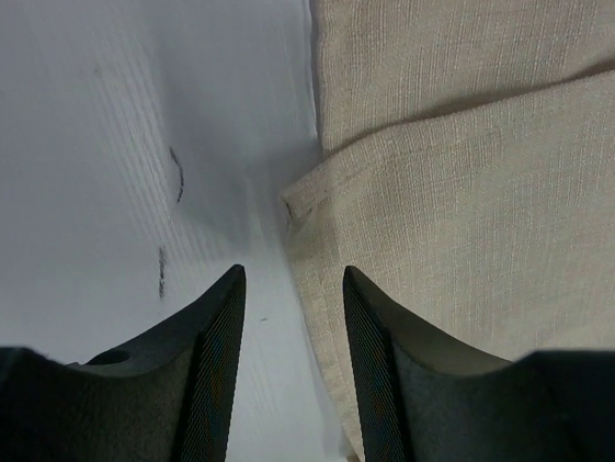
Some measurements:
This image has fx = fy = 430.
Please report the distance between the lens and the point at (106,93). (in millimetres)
120mm.
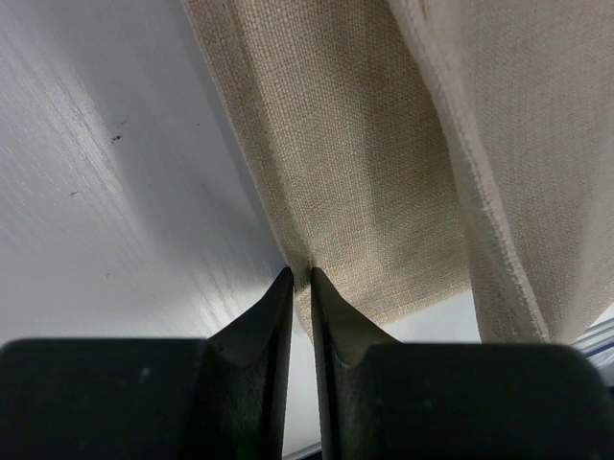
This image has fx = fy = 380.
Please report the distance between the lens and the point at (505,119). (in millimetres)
129mm.
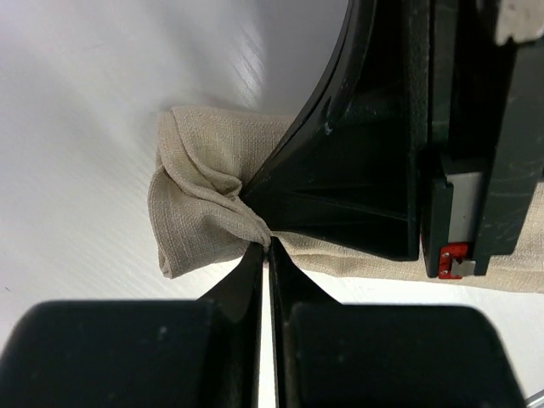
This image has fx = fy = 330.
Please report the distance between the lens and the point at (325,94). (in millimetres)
103mm.
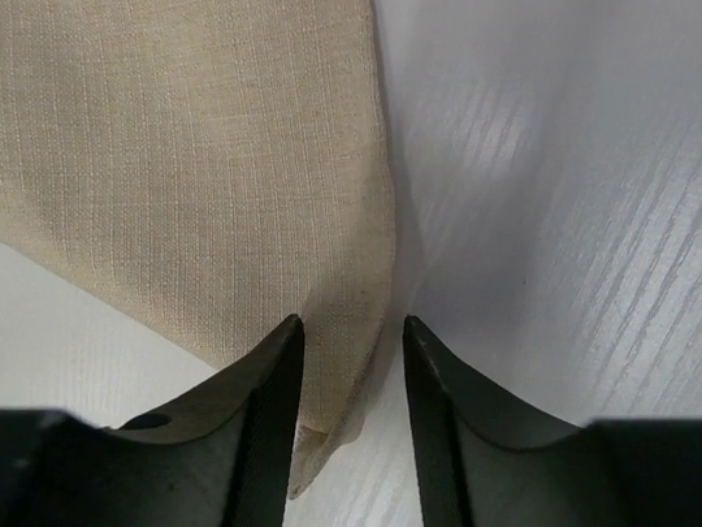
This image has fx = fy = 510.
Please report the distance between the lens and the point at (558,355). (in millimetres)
137mm.
